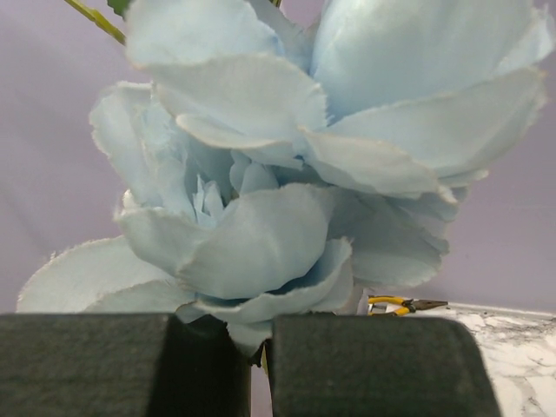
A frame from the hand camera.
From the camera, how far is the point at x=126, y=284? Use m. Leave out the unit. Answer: 0.073
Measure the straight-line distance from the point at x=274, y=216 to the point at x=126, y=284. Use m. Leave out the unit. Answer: 0.035
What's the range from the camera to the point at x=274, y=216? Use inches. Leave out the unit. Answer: 2.7
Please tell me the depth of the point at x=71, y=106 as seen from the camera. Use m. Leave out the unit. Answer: 0.651
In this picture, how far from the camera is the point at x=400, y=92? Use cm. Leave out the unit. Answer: 6.7
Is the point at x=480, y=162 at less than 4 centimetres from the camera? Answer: No
